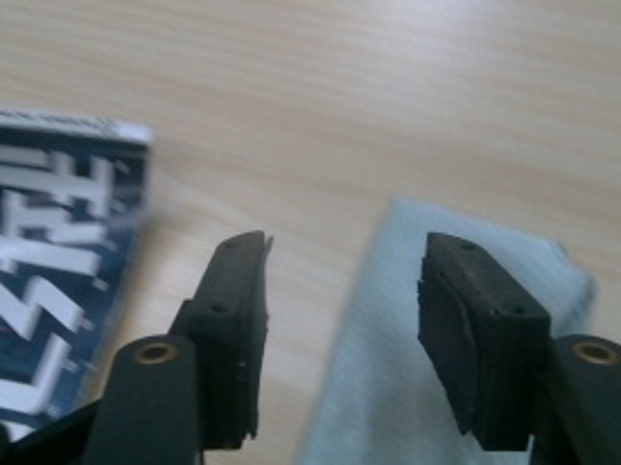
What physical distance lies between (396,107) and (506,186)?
53 mm

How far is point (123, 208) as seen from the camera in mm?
172

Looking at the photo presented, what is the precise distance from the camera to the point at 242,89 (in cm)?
20.4

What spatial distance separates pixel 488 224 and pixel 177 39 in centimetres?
15.5

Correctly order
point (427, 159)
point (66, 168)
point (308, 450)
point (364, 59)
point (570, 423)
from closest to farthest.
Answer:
point (570, 423), point (308, 450), point (66, 168), point (427, 159), point (364, 59)

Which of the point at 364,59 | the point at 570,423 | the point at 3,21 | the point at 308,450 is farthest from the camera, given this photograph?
the point at 3,21

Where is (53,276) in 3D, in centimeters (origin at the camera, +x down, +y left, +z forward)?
(1.5, 8.7, 16.4)

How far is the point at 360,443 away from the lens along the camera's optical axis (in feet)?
0.466

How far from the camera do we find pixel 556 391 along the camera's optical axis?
0.066 m

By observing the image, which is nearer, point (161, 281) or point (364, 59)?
point (161, 281)

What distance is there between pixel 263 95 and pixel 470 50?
89 mm

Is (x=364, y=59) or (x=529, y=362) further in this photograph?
(x=364, y=59)

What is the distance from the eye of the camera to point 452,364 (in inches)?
3.32

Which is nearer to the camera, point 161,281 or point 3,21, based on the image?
point 161,281

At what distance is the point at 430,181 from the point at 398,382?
73 millimetres

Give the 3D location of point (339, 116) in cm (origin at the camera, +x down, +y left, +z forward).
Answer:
(-4.6, -1.2, 19.5)

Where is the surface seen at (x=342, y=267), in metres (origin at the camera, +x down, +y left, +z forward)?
(0.012, -0.011, 0.167)

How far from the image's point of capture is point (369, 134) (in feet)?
0.625

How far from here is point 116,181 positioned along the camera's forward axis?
169 mm

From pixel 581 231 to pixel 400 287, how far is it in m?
0.066

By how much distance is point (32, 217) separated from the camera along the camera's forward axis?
16.7cm

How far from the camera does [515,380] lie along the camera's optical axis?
0.236 ft
